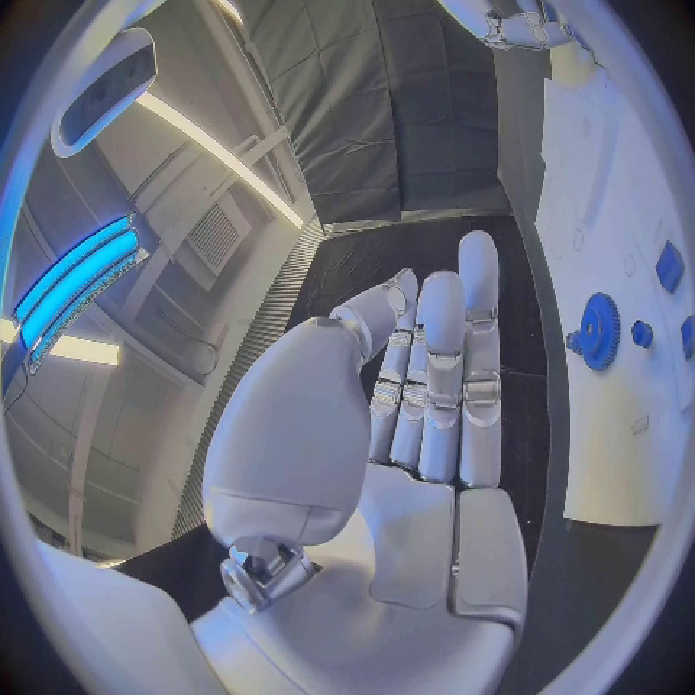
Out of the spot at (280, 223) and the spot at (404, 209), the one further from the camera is the spot at (280, 223).
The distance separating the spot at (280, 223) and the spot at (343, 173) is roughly 3.8 feet.
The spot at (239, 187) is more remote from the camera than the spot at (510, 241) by 3.1 feet.
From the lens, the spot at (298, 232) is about 6.7 feet away.
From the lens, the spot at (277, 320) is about 4.4 feet away.
